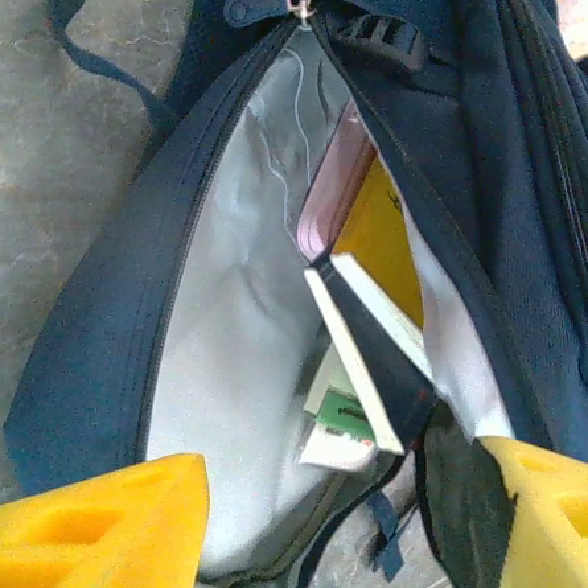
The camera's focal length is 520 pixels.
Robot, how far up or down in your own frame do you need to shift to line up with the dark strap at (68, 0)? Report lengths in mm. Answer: up by 81
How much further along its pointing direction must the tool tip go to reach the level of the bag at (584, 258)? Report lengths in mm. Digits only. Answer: 71
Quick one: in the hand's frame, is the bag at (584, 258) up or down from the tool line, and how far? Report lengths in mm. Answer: up by 9
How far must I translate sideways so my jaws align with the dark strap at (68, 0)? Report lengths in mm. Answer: left by 125
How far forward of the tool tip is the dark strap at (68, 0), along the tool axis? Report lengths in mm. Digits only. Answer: 196
